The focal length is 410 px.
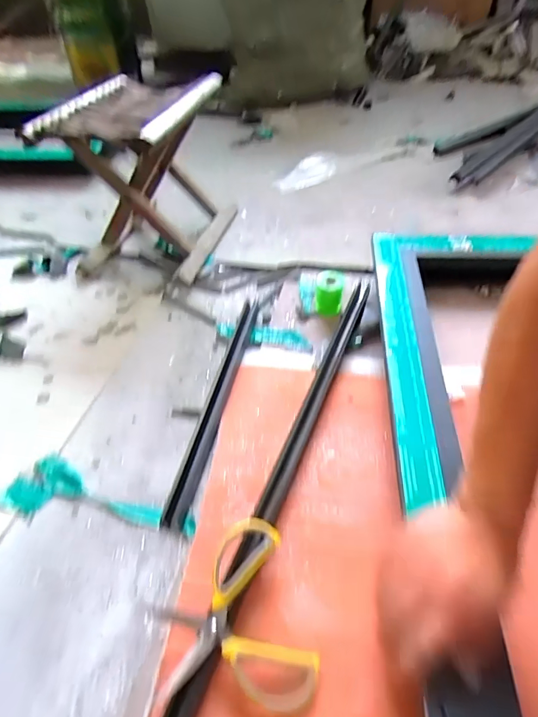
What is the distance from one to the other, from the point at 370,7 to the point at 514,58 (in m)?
0.68

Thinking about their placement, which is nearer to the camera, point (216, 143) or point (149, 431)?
point (149, 431)

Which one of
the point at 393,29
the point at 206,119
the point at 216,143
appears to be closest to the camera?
the point at 216,143

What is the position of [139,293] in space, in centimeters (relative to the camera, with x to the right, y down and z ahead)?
(-24.7, -12.4, 78.2)

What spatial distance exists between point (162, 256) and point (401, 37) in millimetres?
1552

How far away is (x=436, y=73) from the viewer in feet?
5.35

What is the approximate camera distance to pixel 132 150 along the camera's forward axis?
621 mm

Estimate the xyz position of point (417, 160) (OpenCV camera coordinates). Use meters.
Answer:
(0.409, -0.546, 1.131)

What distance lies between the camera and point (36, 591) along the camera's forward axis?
439mm

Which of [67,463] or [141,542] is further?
[67,463]

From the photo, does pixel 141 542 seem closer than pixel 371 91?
Yes

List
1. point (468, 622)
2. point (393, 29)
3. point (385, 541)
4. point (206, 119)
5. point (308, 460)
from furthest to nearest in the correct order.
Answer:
point (393, 29) → point (206, 119) → point (308, 460) → point (385, 541) → point (468, 622)

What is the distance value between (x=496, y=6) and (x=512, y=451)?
87.20 inches

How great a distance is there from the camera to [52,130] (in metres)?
0.66

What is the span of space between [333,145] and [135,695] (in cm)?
140.5

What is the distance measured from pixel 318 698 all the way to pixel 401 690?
0.237ft

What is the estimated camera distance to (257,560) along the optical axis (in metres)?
0.41

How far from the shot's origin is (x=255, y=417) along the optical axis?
1.852 ft

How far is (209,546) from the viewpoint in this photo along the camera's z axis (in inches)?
17.61

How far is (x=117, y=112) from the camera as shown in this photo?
714 mm

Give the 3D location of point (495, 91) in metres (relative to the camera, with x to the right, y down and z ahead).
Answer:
(0.791, -0.931, 1.431)

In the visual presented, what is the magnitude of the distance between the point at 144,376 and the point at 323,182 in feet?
2.32

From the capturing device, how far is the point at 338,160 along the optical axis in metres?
1.11
